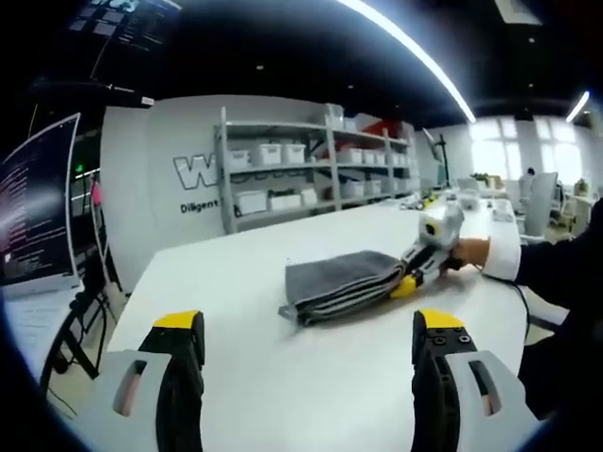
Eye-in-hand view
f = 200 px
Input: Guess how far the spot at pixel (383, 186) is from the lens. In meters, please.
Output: 3.840 m
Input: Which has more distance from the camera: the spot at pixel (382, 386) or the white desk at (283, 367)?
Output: the white desk at (283, 367)
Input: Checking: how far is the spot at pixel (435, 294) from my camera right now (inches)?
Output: 11.2 in
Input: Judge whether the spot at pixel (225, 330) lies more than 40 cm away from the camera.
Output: no
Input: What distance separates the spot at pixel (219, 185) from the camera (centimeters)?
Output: 256.4 cm
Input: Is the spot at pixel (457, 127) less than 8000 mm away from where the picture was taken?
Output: yes
